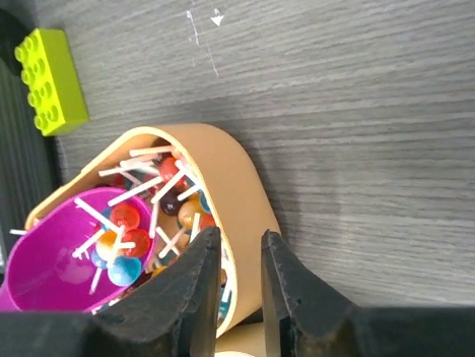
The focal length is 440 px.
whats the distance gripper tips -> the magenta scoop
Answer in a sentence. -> Distance from the claw tips to the magenta scoop is estimated at 16.7 cm.
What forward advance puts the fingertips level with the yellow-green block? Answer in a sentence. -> The axial distance from the jaws to the yellow-green block is 15.3 cm.
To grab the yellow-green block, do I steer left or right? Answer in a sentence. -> Aligning the TCP with the yellow-green block requires a shift to the left.
